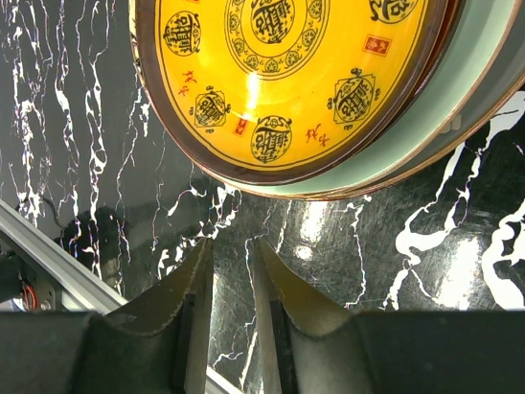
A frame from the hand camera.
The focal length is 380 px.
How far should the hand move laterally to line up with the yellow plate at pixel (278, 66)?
2.1 cm right
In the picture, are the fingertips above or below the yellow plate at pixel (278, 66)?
below
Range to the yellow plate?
16.9 cm
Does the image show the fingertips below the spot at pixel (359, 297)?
no
